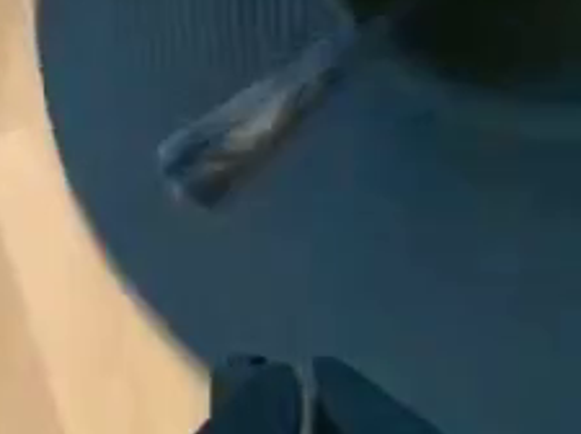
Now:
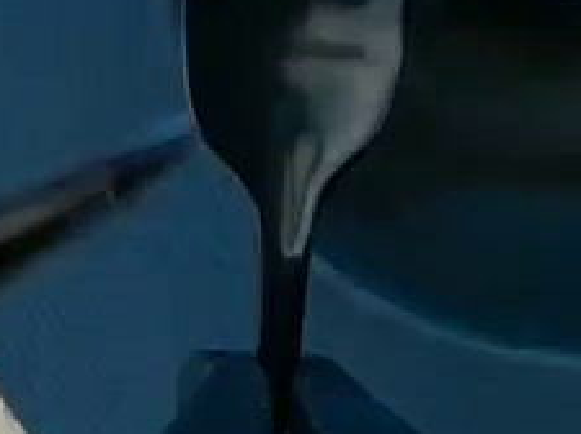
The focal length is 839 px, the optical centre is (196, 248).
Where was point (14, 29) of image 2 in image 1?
[116, 71]
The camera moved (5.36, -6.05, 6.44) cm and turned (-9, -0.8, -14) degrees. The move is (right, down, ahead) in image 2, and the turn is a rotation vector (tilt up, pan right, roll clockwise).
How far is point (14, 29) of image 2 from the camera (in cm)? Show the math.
Match in image 1: (116, 71)
Lens distortion: small
Without the rotation = (116, 71) rotated by (9, 0.8, 14) degrees = (188, -85)
Shift in x = 188 - 14 = 174 px
Pixels from centre = 188 - 196 = -8 px
Depth = (focal length * move right - pixels from centre * move ahead) / shift = (839 * 5.36 - (-8) * 6.44) / 174 = (4497.04 - (-51.52)) / 174 = 4548.56 / 174 = 26.1 cm
